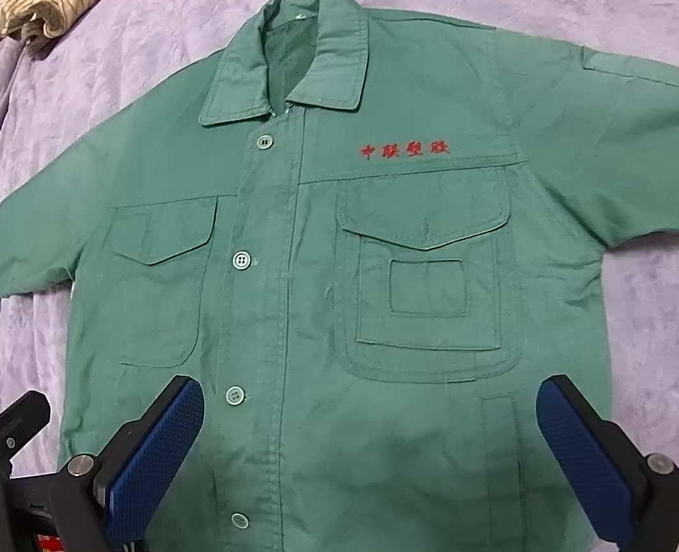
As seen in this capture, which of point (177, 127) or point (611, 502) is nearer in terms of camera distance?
point (611, 502)

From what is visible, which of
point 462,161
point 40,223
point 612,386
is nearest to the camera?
point 612,386

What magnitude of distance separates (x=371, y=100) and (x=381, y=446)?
283 mm

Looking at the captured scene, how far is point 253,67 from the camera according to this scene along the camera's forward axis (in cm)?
36.9

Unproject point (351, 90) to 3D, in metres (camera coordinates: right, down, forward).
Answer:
(0.009, -0.168, 0.332)

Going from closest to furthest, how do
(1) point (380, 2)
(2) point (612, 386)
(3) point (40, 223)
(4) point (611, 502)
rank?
(4) point (611, 502)
(2) point (612, 386)
(1) point (380, 2)
(3) point (40, 223)

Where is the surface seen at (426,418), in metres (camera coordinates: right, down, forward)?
(0.057, 0.096, 0.248)

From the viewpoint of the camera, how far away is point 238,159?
354 mm

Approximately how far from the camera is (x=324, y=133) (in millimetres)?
335

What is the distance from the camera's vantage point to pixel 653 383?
209 mm

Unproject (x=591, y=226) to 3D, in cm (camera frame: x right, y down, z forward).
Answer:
(18.1, -3.5, 24.3)

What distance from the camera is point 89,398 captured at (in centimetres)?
33.4

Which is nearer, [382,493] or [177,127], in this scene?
[382,493]

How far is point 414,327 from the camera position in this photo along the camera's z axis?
0.27m

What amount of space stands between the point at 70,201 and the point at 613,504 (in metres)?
0.56

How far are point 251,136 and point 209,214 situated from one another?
0.08 m

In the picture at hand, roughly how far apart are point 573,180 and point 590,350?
127mm

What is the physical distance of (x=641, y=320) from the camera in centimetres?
22.5

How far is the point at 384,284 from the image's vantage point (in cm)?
28.6

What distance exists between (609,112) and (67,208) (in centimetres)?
60.3

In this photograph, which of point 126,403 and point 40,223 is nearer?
point 126,403

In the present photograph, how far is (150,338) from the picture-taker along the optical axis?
0.33 meters

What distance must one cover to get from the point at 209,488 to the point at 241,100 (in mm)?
359
